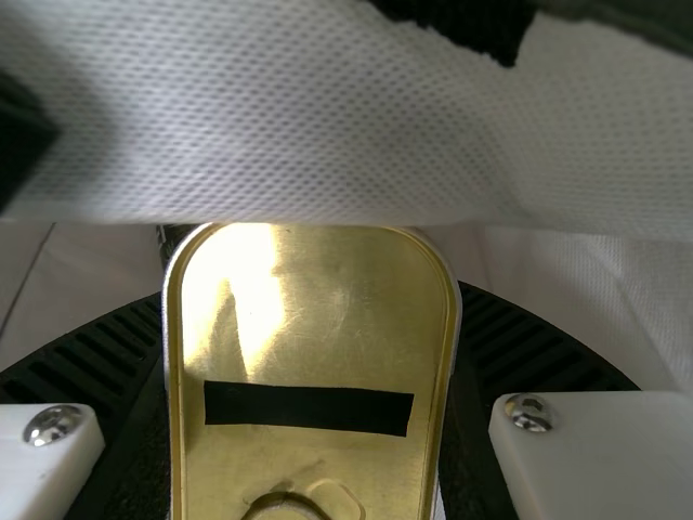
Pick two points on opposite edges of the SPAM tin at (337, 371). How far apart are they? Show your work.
Actual size ≈ 5.5 cm
Endpoints: (166, 371), (449, 371)
Size in the image = 449 - 166 = 283 px
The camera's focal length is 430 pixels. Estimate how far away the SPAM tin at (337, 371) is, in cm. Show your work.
Distance from the camera = focal length · actual size / size in the image = 430 · 5.5 / 283 = 8.4 cm
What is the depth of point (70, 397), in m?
0.072
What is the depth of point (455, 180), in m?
0.069
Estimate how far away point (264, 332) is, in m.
0.082
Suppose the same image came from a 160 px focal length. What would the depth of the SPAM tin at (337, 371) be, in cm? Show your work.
Distance from the camera = focal length · actual size / size in the image = 160 · 5.5 / 283 = 3.1 cm
